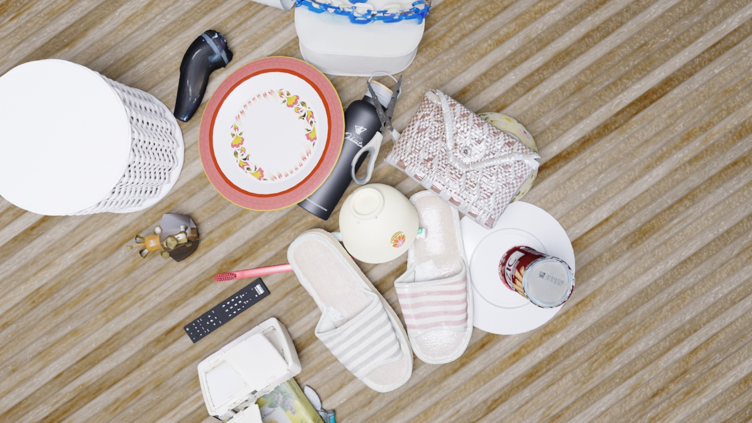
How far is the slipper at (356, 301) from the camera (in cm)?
79.2
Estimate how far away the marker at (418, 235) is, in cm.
80.0
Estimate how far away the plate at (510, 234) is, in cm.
82.6
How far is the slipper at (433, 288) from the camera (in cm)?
80.1
